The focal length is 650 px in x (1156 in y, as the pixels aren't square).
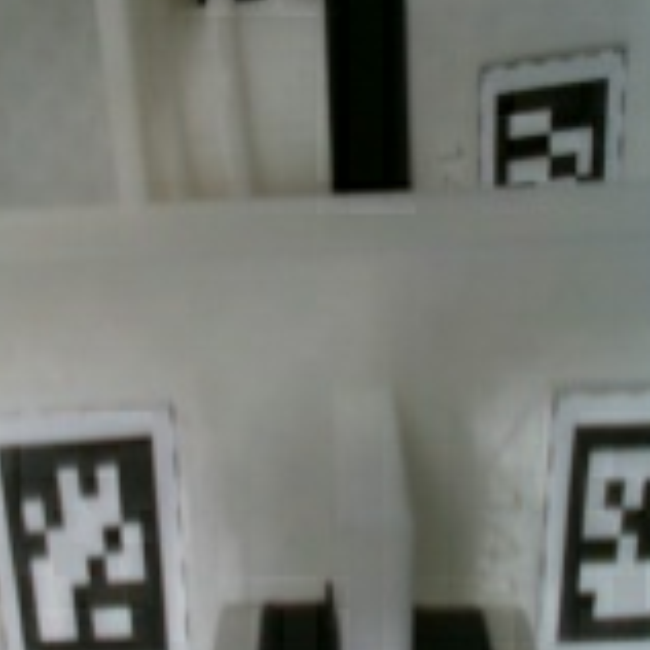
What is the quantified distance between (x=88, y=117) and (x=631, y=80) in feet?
0.34

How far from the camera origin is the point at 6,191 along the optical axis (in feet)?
0.44

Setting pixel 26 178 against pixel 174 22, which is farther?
pixel 26 178

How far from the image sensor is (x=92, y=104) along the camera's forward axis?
5.19 inches

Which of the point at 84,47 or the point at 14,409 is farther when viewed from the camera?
the point at 84,47

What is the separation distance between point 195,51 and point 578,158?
0.07 metres

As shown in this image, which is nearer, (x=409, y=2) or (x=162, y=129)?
(x=162, y=129)

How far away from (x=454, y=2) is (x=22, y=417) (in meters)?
0.08

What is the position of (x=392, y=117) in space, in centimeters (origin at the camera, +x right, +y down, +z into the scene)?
(1.4, -2.4, 13.1)

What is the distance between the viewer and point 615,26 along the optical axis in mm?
116

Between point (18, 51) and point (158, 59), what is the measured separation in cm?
5.7

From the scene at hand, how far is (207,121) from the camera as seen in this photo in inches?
3.66

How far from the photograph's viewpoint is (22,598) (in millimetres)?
81

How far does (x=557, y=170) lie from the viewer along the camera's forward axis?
12.1 centimetres

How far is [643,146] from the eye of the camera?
0.12 m

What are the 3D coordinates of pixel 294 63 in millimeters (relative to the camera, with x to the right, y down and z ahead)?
(-4, -21, 94)

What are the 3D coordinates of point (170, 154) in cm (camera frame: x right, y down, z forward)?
(-2.2, -1.4, 9.1)

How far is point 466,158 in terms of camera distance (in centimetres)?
12.1

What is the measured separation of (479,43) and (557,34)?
0.54 inches

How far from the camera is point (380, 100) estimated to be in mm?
131
